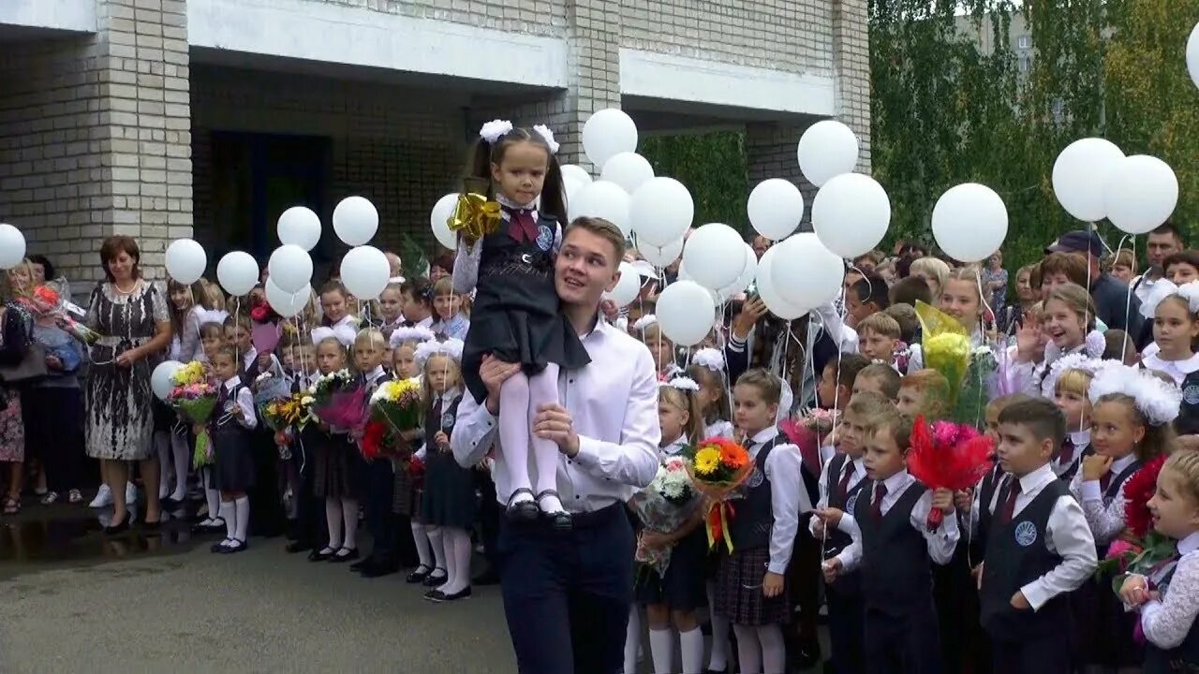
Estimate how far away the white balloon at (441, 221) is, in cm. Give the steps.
Edge pixels: (451, 192), (450, 250)
Actual size ≈ 28.3 cm
Apparent size = √((451 - 450)² + (250 - 192)²) = 58 px
Focal length ≈ 1510 px
Depth = focal length · actual size / apparent size = 1510 · 28.3 / 58 = 736.8 cm
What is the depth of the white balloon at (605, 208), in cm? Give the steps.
Edge pixels: (568, 201), (631, 222)
Actual size ≈ 32.1 cm
Apparent size = √((631 - 568)² + (222 - 201)²) = 66 px
Depth = focal length · actual size / apparent size = 1510 · 32.1 / 66 = 734.4 cm
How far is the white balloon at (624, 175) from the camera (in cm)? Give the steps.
Edge pixels: (607, 159), (648, 180)
Actual size ≈ 24.3 cm
Apparent size = √((648 - 607)² + (180 - 159)²) = 46 px
Depth = focal length · actual size / apparent size = 1510 · 24.3 / 46 = 797.7 cm
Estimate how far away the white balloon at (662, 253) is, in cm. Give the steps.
Edge pixels: (636, 246), (683, 246)
Actual size ≈ 24.3 cm
Apparent size = 683 - 636 = 47 px
Depth = focal length · actual size / apparent size = 1510 · 24.3 / 47 = 780.7 cm
